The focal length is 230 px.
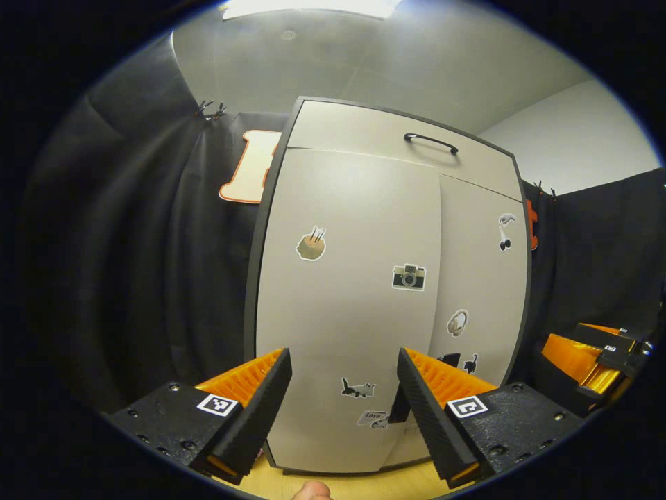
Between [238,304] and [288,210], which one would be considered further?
[238,304]

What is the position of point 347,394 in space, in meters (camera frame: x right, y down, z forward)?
(0.017, 0.232, 0.252)

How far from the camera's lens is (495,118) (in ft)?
3.532

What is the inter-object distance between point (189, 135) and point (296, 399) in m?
0.840

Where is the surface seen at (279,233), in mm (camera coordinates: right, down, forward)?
(-71, -24, 285)

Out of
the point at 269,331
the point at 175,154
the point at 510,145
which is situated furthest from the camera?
the point at 510,145

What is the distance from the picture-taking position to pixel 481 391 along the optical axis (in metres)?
0.066

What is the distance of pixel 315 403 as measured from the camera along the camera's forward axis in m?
0.247

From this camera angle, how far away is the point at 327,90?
1.144 meters

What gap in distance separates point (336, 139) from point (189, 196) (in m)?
0.507

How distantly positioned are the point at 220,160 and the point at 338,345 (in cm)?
67.1

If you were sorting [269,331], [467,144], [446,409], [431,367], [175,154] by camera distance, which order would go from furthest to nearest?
[175,154]
[467,144]
[269,331]
[431,367]
[446,409]

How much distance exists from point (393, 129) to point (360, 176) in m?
0.142

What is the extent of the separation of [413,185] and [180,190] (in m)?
0.650

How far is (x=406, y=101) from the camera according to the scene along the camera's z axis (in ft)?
3.887

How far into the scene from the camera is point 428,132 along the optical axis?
0.335m

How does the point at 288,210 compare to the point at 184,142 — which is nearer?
the point at 288,210

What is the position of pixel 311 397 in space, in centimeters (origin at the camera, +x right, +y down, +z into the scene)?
(-3.5, 23.8, 24.9)

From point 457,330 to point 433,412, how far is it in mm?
288

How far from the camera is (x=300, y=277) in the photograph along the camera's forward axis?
0.278m

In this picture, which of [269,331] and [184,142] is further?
[184,142]

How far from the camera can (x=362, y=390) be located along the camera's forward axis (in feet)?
0.831

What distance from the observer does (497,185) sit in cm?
33.4
